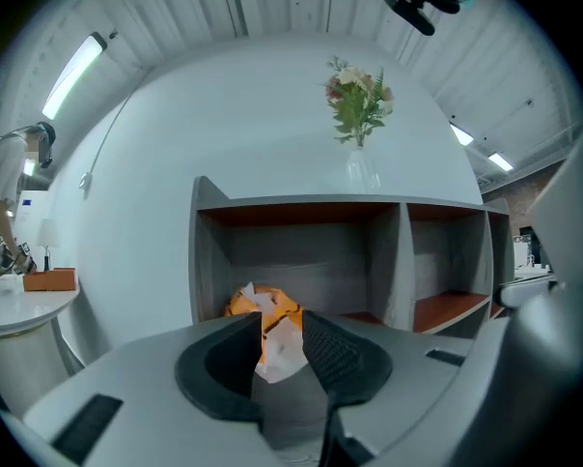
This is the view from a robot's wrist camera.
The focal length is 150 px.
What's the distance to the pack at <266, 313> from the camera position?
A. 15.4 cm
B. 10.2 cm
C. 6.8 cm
A.

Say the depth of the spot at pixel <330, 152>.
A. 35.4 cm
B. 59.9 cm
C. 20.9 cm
A.

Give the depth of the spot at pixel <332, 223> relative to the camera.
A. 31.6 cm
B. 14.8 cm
A.

